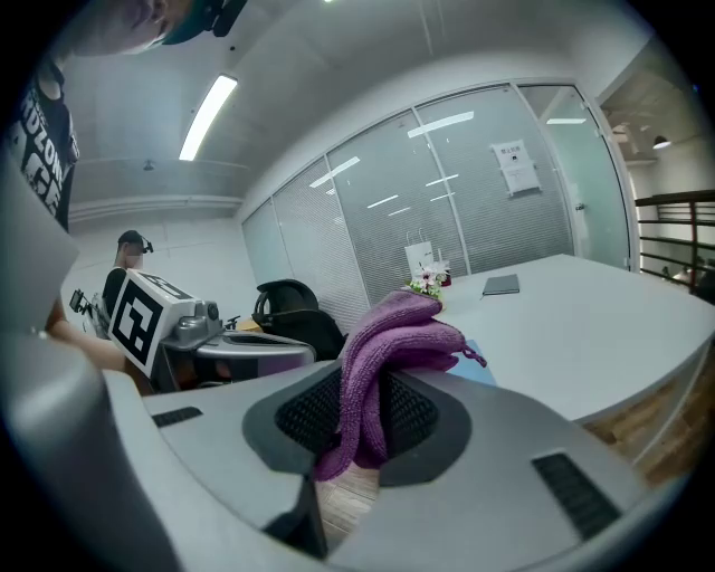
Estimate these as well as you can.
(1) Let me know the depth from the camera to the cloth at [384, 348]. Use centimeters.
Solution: The depth is 9.0 centimeters.
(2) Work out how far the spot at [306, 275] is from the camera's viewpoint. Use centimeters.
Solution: Somewhere near 239.1 centimeters.
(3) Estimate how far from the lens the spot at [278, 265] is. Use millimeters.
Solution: 2658 millimeters or so.
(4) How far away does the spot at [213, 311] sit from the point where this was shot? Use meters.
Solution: It's roughly 0.150 meters from the lens.
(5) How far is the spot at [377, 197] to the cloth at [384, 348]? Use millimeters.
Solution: Around 1885 millimeters.
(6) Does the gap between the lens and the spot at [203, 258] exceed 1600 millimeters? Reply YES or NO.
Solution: YES
